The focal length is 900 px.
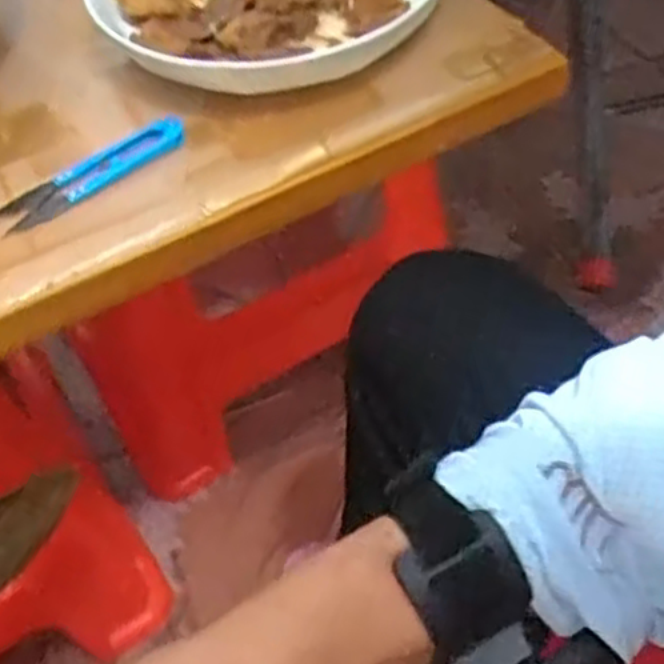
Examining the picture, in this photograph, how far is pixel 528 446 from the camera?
0.299 meters

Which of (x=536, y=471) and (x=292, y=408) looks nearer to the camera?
(x=536, y=471)

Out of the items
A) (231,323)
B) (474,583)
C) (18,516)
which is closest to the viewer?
(474,583)

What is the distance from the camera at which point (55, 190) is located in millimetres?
448

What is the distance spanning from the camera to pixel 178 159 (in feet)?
1.530

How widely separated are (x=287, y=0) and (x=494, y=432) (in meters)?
0.323

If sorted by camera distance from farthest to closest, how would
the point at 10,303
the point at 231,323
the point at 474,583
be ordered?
the point at 231,323, the point at 10,303, the point at 474,583

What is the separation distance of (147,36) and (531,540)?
1.103 feet

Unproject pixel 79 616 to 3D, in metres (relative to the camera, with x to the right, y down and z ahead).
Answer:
(-0.213, 0.240, 0.772)

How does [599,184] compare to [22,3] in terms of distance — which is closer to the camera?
[22,3]

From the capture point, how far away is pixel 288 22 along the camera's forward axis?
50.0 centimetres

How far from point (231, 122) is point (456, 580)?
284 millimetres

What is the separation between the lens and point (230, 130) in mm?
471

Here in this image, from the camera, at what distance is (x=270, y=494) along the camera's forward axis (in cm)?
96.8

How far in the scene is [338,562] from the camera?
0.896 feet

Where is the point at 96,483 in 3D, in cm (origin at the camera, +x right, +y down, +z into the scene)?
(-20.9, 13.4, 80.6)

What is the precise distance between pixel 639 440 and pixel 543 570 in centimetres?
5.2

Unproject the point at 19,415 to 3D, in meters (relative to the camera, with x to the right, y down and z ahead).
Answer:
(-0.247, 0.066, 0.716)

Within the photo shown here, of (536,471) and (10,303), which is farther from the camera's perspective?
(10,303)

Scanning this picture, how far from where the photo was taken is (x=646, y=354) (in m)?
0.317

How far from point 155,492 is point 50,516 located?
1.447ft

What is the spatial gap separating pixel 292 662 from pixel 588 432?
0.389 feet

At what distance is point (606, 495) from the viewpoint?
0.947 ft
